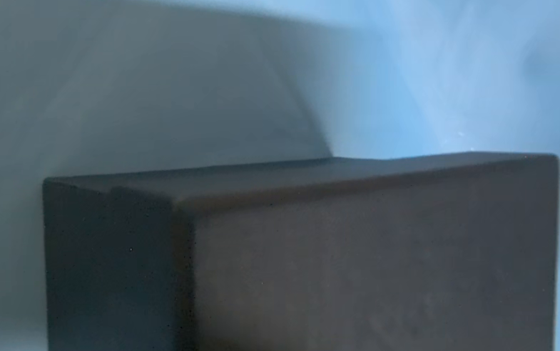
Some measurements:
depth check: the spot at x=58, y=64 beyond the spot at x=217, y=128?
No
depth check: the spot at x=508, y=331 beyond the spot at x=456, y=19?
No
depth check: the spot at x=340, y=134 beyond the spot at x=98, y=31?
Yes
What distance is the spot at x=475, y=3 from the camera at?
~255 mm
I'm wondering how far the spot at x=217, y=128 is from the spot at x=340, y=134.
~64 mm
